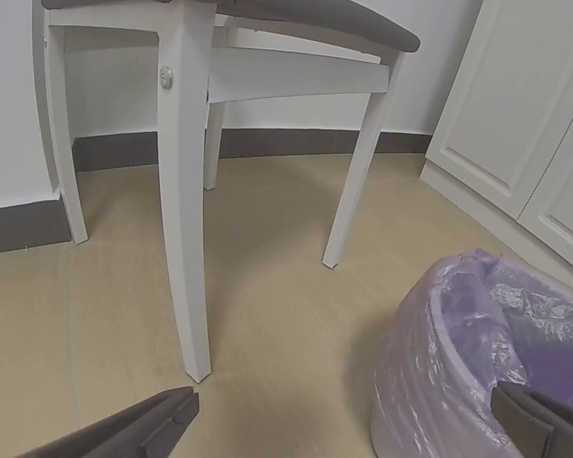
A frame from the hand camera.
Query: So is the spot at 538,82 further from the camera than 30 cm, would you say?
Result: Yes.
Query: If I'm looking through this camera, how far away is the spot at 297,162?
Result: Around 100.6 cm.
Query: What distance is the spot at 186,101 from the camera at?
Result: Around 19.9 cm.
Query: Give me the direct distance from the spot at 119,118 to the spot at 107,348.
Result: Around 56.7 cm.
